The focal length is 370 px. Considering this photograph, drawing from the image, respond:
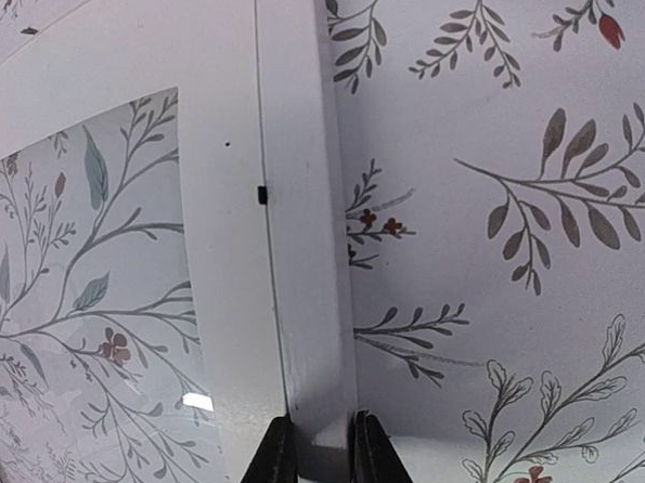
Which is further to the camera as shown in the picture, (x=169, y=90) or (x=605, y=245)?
(x=169, y=90)

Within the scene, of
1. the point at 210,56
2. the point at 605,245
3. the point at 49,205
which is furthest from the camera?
the point at 49,205

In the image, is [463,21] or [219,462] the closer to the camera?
[463,21]

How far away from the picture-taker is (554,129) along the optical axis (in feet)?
0.26

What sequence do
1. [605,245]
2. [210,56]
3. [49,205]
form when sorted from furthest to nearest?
[49,205] → [210,56] → [605,245]

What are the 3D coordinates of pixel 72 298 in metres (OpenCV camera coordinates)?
(-0.102, 0.023, 0.126)

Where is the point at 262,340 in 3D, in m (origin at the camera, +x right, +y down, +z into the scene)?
(-0.017, 0.029, 0.103)

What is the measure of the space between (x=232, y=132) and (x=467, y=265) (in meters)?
0.07

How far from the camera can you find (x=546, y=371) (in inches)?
3.31

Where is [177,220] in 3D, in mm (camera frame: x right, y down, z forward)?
(-44, -6, 107)

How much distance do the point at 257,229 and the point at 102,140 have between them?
0.07 m

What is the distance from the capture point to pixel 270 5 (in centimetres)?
9.2

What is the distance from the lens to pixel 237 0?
94 millimetres

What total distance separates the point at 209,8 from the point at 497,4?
3.35 inches

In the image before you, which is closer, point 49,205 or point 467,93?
point 467,93

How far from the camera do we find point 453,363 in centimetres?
9.1

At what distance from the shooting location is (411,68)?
8.6 centimetres

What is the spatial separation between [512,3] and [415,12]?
0.03 m

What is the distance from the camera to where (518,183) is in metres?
0.08

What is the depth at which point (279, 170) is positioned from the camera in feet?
0.32

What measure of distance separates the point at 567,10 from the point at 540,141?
0.04 meters

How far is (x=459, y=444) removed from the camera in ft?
0.30

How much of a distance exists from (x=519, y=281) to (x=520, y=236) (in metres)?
0.01
